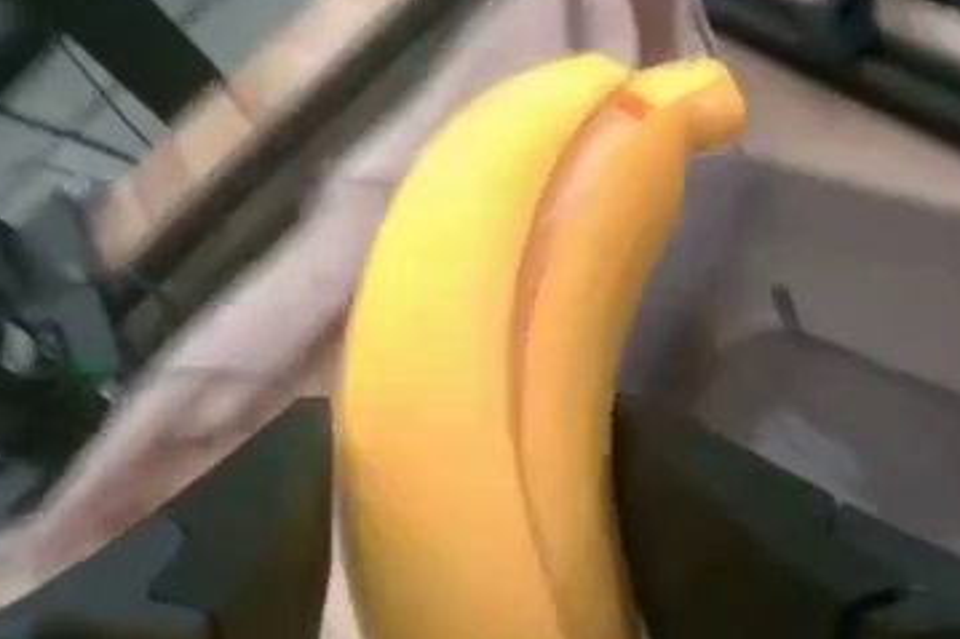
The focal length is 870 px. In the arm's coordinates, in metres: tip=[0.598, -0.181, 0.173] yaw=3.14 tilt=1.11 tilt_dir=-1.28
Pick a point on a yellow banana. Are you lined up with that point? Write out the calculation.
Yellow banana: pixel (522, 407)
Where the gripper would land if lowered vertically: (472, 427)
Offset right in the picture ≈ 0.011 m
Offset up in the picture ≈ -0.007 m (measured parallel to the ground, though from here the point appears above the landing spot)
Picture right, in the arm's axes = (cos(yaw), sin(yaw)) = (cos(3.14), sin(3.14)) = (-1.000, 0.002)
Picture up, in the arm's axes = (-sin(yaw), cos(yaw)) = (-0.002, -1.000)
Move = offset right * picture right + offset up * picture up = 0.011 * (-1.000, 0.002) + (-0.007) * (-0.002, -1.000) = (-0.011, 0.007) m
New position = tip + move = (0.598, -0.181) + (-0.011, 0.007) = (0.587, -0.174) m
Distance to move = sqrt((-0.011)^2 + 0.007^2) = 0.013 m
Lined up (within 0.02 m)? 0.013 < 0.02, so yes
